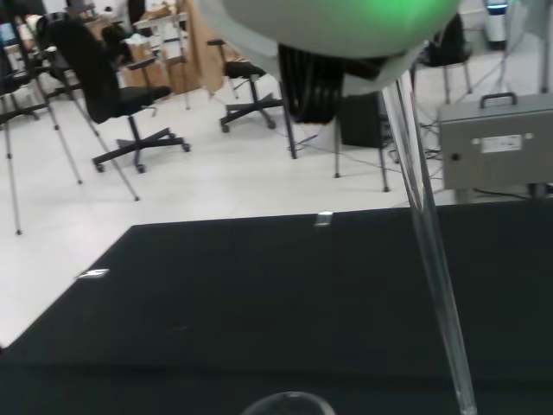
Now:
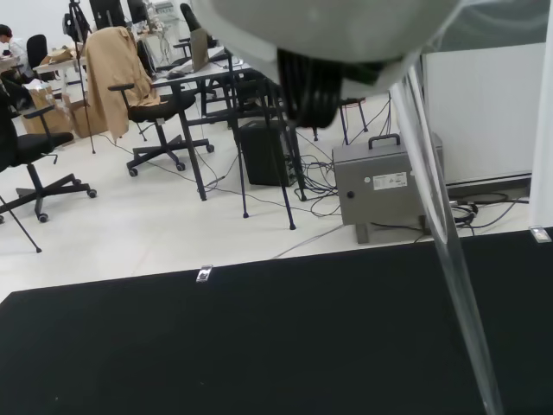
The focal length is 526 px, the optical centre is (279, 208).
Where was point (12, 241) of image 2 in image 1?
[113, 189]
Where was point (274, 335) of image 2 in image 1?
[407, 283]
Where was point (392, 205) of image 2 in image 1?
[501, 170]
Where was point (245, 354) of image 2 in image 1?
[377, 298]
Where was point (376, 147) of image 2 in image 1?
[489, 106]
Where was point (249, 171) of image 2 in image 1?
[342, 131]
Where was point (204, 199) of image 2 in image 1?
[295, 157]
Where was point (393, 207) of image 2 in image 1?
[502, 172]
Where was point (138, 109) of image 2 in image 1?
[234, 64]
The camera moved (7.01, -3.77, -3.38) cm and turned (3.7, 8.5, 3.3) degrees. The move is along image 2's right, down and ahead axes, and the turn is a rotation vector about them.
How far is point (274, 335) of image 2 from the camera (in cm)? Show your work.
Match in image 1: (407, 283)
Lens distortion: small
With the camera's turn undone = (407, 283) rotated by (-3.7, -8.5, -3.3) degrees = (333, 311)
Parallax in x = 333 − 274 = 59 px
Pixels from centre = 333 − 279 = 54 px
Depth = (focal length × move right − pixels from centre × move ahead) / parallax = (526 × 7.01 − 54 × (-3.38)) / 59 = (3687.26 − (-182.52)) / 59 = 3869.78 / 59 = 65.6 cm
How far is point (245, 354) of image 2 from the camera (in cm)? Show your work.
Match in image 1: (377, 298)
Lens distortion: small
With the camera's turn undone = (377, 298) rotated by (-3.7, -8.5, -3.3) degrees = (305, 328)
Parallax in x = 305 − 245 = 60 px
Pixels from centre = 305 − 279 = 26 px
Depth = (focal length × move right − pixels from centre × move ahead) / parallax = (526 × 7.01 − 26 × (-3.38)) / 60 = (3687.26 − (-87.88)) / 60 = 3775.14 / 60 = 62.9 cm
